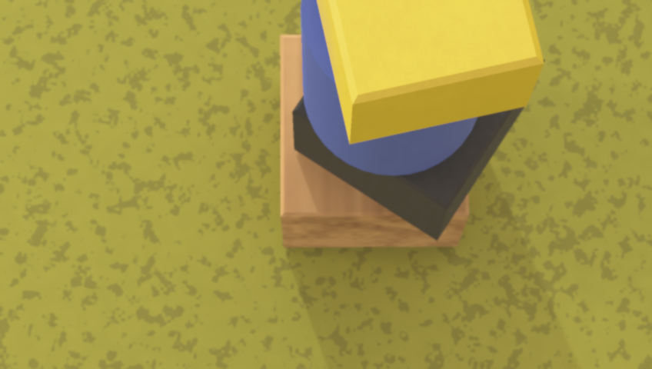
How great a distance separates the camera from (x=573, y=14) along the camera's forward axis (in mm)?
589

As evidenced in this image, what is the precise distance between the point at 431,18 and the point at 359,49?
0.048 feet

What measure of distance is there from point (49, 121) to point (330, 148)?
0.123 metres

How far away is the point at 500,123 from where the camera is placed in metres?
0.491

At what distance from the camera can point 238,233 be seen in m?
0.576

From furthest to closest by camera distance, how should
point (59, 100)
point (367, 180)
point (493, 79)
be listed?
1. point (59, 100)
2. point (367, 180)
3. point (493, 79)

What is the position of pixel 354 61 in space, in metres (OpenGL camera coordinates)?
(0.005, 0.023, -0.388)

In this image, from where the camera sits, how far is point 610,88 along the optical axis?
0.585m

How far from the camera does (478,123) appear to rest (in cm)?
49.0

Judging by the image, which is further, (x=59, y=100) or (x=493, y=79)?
(x=59, y=100)

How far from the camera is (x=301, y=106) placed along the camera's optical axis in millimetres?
491

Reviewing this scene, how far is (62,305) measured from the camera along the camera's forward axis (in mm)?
572

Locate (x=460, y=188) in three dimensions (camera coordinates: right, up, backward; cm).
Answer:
(3.1, -0.1, -48.8)

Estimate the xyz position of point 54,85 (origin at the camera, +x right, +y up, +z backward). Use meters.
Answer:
(-0.075, 0.027, -0.584)

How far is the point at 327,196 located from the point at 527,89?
130mm

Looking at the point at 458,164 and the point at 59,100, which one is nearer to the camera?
the point at 458,164

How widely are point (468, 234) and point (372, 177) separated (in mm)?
78

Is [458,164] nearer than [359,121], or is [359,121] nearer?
[359,121]

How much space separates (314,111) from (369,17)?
0.082m

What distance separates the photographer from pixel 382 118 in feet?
1.328

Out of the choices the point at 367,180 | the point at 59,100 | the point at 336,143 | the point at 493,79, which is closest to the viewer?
the point at 493,79

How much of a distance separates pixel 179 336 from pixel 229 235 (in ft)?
0.100

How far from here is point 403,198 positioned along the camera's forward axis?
50.5 centimetres
